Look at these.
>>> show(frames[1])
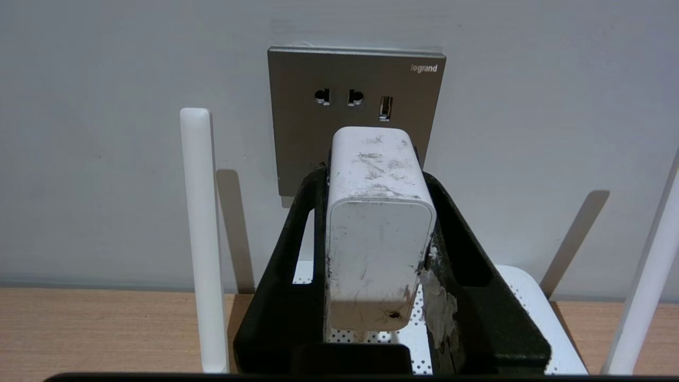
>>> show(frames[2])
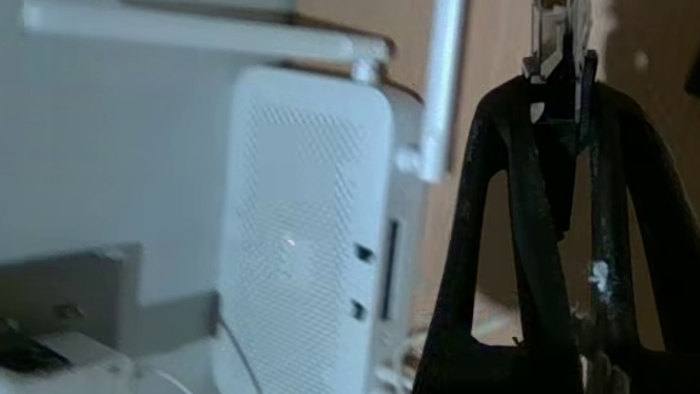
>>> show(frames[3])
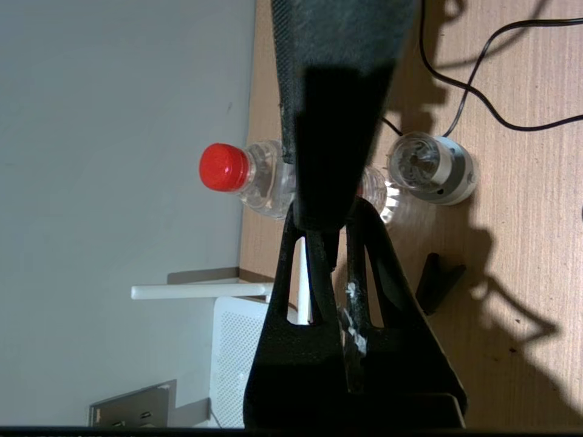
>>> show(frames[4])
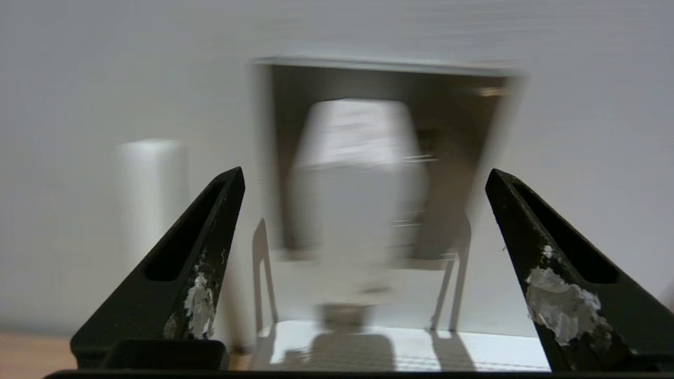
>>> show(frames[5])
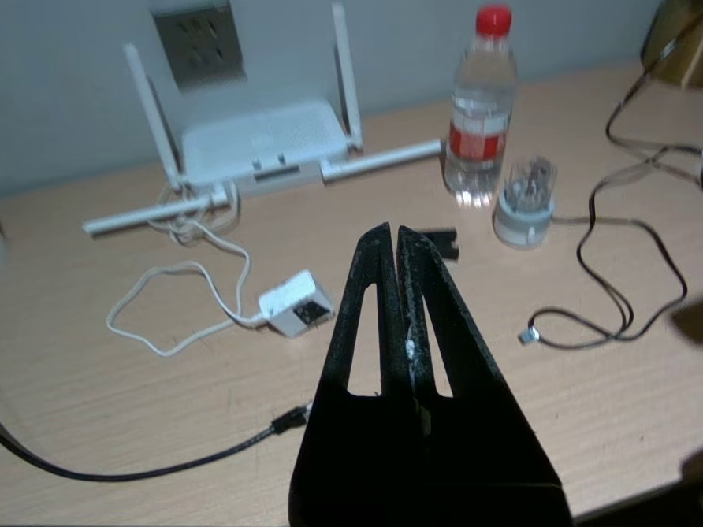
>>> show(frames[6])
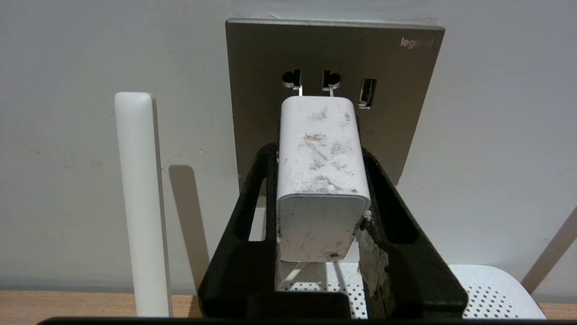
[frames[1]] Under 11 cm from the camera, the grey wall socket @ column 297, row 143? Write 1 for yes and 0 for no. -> 0
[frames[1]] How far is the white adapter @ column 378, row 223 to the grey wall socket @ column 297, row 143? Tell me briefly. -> About 10.5 cm apart.
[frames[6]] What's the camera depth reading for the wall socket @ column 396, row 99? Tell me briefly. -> That's 12.8 cm.
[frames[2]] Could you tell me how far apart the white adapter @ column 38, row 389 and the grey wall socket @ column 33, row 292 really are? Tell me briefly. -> Straight line: 4.9 cm.
